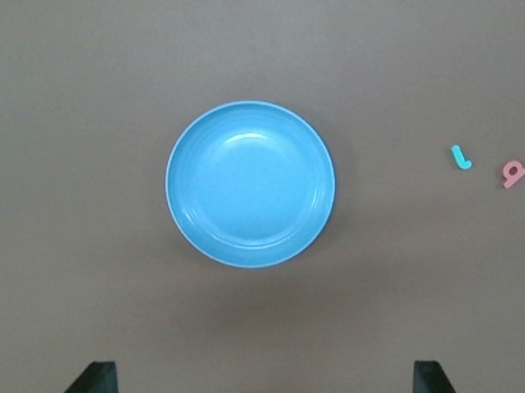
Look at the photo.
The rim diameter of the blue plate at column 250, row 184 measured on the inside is 0.184 m.
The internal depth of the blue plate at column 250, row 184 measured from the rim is 0.017 m.
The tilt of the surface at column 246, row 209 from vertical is 88°.
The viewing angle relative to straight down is 10°.
